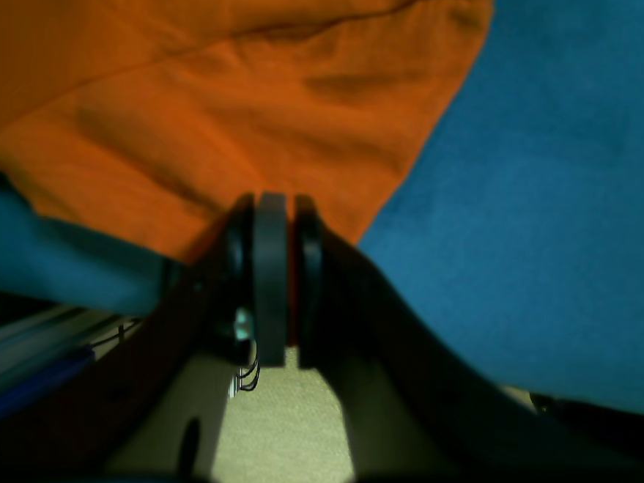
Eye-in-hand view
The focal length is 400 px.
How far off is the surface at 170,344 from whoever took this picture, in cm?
6.5
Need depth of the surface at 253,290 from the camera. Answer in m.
0.095
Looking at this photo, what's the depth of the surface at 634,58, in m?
0.137
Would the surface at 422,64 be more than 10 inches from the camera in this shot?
Nope
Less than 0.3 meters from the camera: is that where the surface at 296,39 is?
Yep
